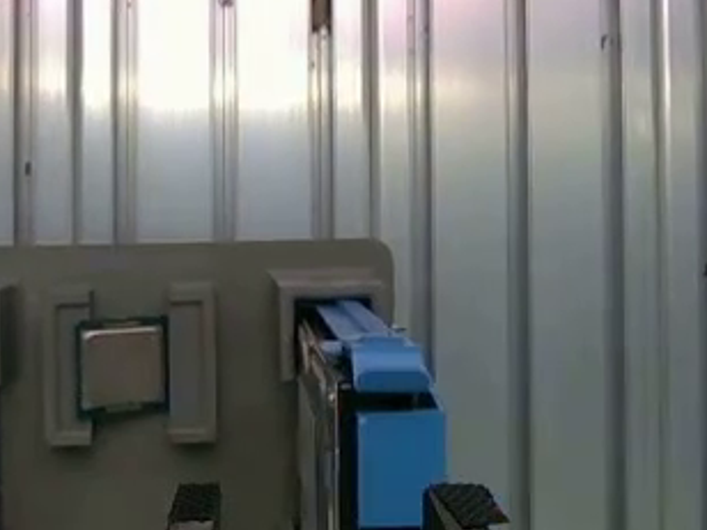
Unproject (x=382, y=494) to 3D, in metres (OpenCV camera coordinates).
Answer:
(0.006, 0.052, 0.214)

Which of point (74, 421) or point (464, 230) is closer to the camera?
point (74, 421)

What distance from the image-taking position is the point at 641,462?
1.293ft

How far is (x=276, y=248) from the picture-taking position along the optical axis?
1.181ft

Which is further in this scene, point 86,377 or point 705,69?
point 705,69

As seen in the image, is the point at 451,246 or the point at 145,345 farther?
the point at 451,246

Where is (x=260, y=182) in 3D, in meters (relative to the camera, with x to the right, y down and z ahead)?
(-0.038, -0.034, 0.365)

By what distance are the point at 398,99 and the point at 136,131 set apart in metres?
0.107

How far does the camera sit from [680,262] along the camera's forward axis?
391 mm

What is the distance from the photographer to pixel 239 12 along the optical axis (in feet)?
1.178

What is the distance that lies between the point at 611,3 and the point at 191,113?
7.17 inches

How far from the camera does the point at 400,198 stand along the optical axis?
1.224 ft

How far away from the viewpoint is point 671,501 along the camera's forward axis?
397 millimetres

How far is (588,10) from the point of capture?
14.89 inches

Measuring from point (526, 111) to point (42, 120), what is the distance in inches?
7.77

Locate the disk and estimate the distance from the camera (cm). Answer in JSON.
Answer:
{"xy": [377, 418], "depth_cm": 21.3}

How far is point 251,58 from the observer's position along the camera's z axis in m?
0.361

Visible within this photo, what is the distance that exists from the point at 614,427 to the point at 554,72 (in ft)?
0.486
